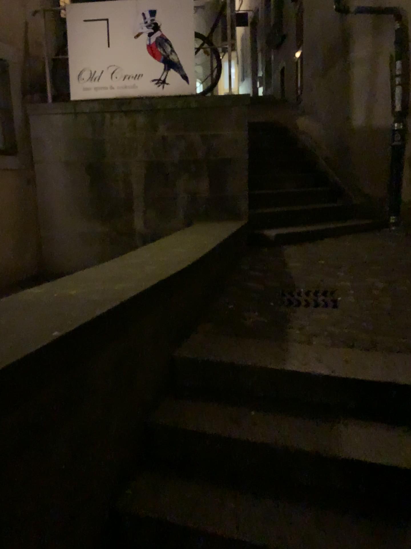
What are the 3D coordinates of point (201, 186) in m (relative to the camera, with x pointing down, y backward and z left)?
(-0.82, -4.56, 0.03)

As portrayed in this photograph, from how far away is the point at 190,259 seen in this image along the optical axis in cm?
246

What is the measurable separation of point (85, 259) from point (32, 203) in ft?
2.53

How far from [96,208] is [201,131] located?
4.34 ft

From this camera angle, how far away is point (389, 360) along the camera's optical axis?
1.93m

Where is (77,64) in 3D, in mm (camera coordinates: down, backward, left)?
(-2007, -4488, 1256)

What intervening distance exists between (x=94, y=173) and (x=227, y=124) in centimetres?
142

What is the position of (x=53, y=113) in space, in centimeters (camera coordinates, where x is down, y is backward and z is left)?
(-154, -453, 150)

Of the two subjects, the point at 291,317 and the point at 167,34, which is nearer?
the point at 291,317

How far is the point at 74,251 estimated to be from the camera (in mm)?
4797

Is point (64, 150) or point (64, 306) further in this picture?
point (64, 150)

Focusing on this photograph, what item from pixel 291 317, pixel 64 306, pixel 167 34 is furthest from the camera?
pixel 167 34

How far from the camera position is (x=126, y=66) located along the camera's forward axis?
14.6 feet

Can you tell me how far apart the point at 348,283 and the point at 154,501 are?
6.97 ft

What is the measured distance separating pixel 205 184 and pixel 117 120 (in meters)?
1.07

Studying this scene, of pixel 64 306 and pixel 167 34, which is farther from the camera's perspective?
pixel 167 34

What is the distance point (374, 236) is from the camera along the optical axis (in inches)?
187

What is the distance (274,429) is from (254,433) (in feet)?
0.25

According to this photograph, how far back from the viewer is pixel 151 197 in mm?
4641

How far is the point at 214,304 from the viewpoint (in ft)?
9.19

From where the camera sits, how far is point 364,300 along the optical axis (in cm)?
281

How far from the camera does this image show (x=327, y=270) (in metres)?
3.59

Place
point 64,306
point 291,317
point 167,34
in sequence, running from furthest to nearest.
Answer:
point 167,34 > point 291,317 > point 64,306
